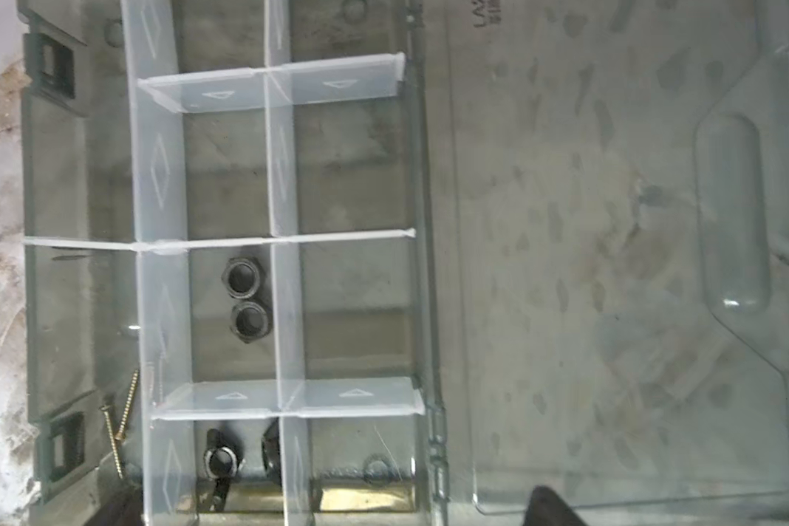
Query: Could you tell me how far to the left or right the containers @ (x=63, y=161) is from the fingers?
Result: Left: 0.147 m.
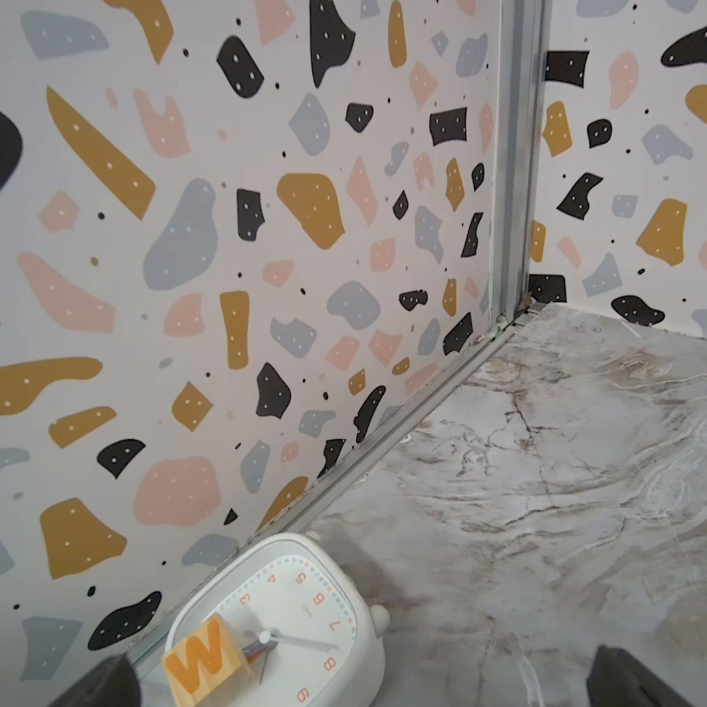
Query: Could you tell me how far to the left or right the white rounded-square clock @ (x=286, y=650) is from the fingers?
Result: Left: 0.036 m.
